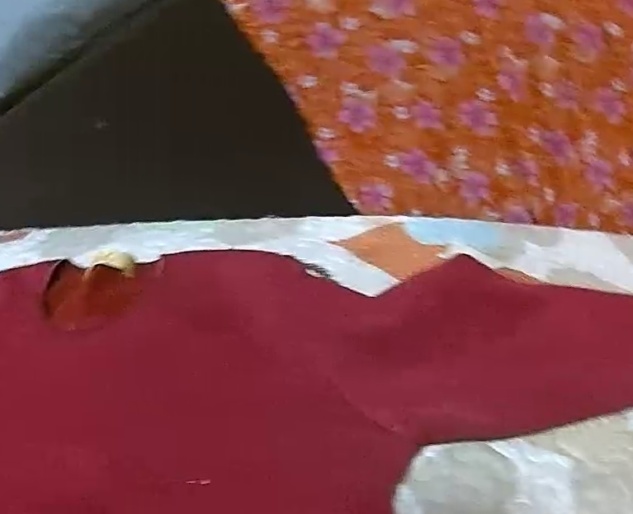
Measured from the camera, the surface at (x=296, y=13) is 44 centimeters away.
By my estimate, the surface at (x=39, y=344) is 31 centimeters from the camera.
Looking through the camera, the surface at (x=374, y=216) is about 50 centimeters away.
In the depth comparison of the surface at (x=492, y=511) and the surface at (x=282, y=398), the closer one is the surface at (x=492, y=511).
Taking depth into account, the surface at (x=296, y=13) and the surface at (x=374, y=216) are 21 centimeters apart.
